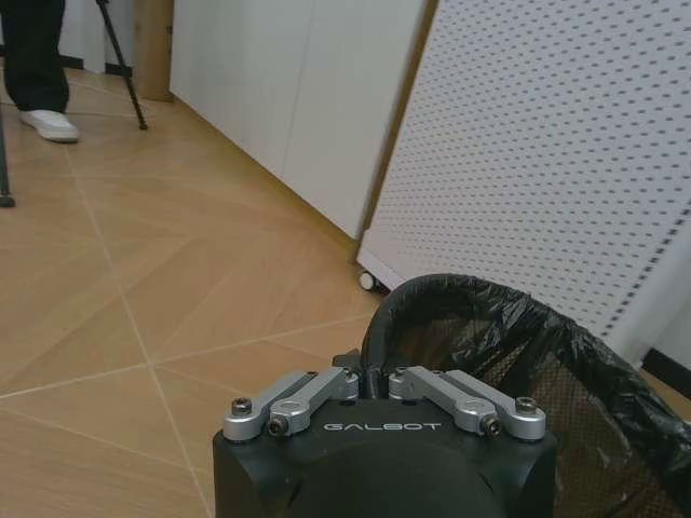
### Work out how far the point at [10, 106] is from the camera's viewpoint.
159.2 cm

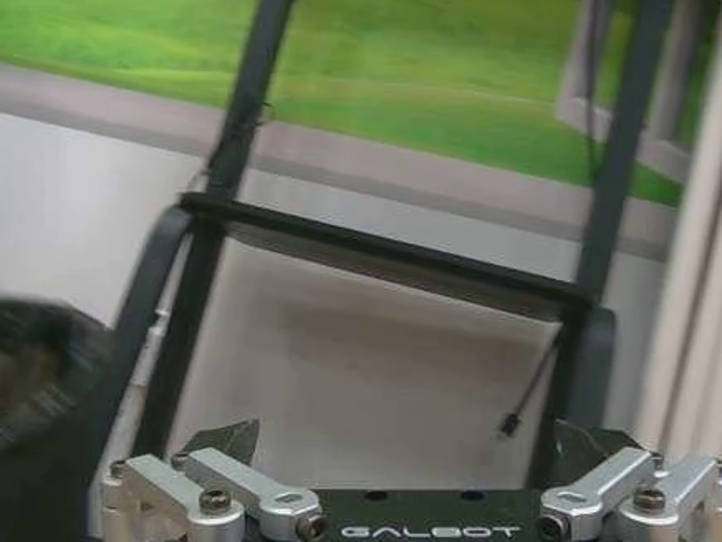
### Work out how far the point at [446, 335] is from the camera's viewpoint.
96.2 cm

